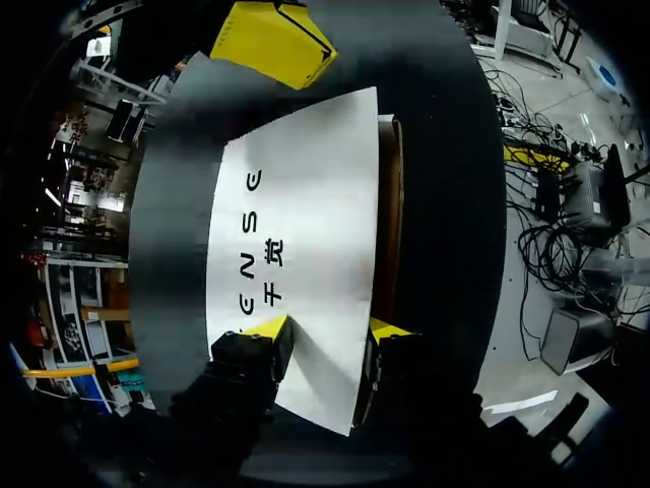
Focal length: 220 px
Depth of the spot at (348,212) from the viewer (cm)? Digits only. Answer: 8.8
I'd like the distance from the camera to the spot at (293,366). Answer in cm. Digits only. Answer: 10.4
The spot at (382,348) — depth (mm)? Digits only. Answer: 74
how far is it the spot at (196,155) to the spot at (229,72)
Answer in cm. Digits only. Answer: 15.9
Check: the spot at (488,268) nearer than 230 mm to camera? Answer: yes
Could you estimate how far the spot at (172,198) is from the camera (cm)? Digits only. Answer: 26.2
